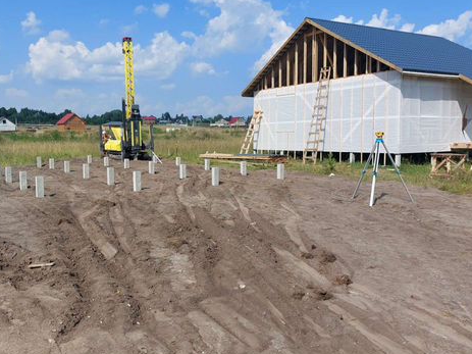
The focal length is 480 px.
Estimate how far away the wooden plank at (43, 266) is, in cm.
679.3
